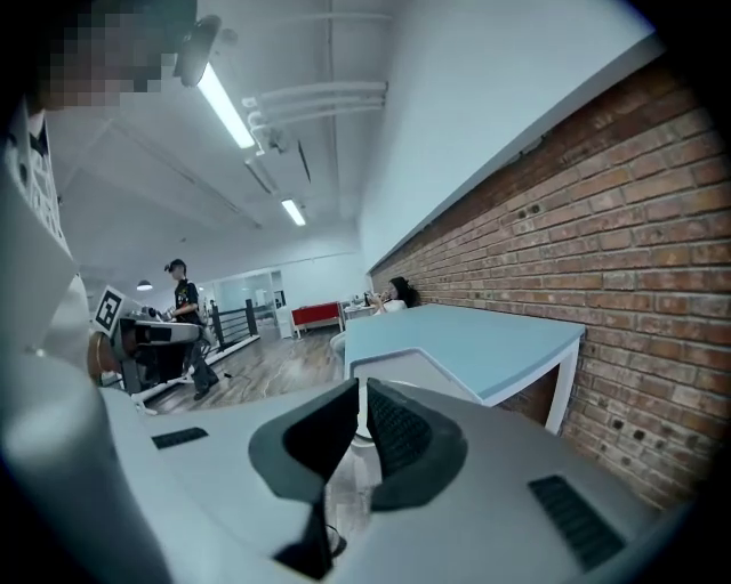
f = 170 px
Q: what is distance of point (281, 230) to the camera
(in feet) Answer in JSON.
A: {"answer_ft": 15.1}
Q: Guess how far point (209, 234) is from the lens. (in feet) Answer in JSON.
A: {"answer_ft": 13.7}
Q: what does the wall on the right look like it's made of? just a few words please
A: reddish-brown bricks
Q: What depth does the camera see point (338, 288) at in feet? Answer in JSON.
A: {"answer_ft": 15.9}
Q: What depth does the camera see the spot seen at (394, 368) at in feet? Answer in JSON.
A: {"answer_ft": 1.5}
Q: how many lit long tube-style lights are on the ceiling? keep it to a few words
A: two lights
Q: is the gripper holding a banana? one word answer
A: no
